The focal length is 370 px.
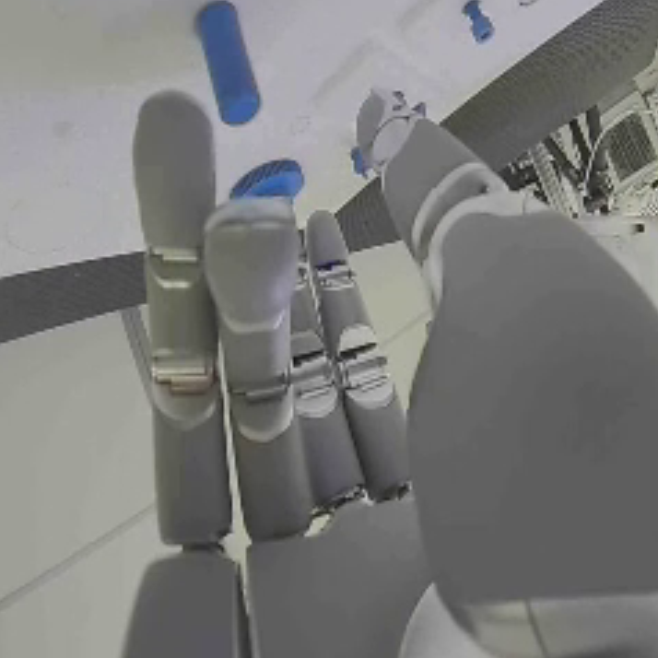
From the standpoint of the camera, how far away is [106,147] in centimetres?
17.9

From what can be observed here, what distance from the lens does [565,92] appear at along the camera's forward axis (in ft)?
1.260

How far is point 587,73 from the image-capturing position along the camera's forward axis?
1.133ft

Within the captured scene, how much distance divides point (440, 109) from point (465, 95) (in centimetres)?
2.6

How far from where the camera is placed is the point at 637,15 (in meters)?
0.242

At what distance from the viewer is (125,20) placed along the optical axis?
4.72 inches

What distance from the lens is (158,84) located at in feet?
0.521

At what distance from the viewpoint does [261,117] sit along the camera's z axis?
21.9 centimetres

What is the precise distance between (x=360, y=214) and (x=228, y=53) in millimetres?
402

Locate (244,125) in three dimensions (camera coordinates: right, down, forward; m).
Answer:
(-0.057, -0.099, 0.221)

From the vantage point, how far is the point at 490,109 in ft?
1.171

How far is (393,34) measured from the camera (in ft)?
0.624

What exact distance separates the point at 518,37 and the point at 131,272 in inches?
14.69

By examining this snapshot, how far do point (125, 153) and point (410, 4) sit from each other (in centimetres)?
17.2

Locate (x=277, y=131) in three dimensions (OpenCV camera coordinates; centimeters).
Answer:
(-3.9, -10.5, 24.1)

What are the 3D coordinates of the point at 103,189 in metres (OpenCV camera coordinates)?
(-0.141, -0.062, 0.208)

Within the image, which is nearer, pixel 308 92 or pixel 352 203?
pixel 308 92

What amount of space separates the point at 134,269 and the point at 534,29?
1.268 feet

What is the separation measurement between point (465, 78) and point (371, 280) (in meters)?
0.917
